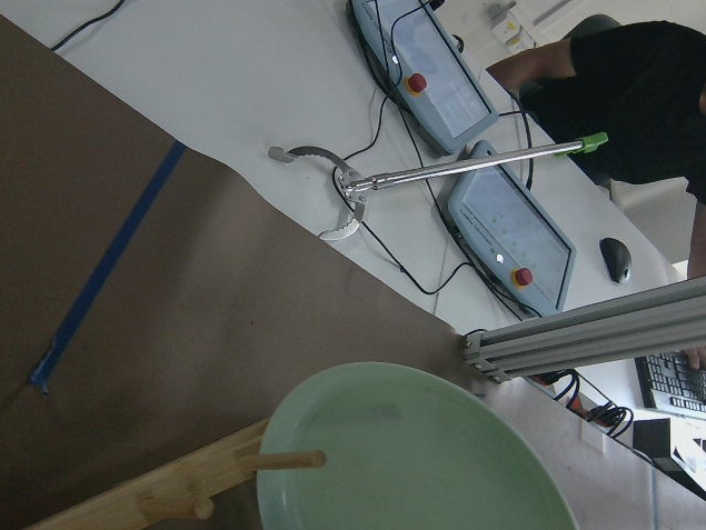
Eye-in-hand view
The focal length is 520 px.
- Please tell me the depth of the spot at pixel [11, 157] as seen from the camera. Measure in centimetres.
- The depth is 36.3 cm.
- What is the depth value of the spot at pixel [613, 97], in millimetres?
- 1172 mm or so.
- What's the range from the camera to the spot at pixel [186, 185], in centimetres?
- It's roughly 44.2 cm from the lens.
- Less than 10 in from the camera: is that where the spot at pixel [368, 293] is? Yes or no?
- No.
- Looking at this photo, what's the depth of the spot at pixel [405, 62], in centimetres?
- About 85.8 cm.
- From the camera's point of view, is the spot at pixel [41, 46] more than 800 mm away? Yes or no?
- No.
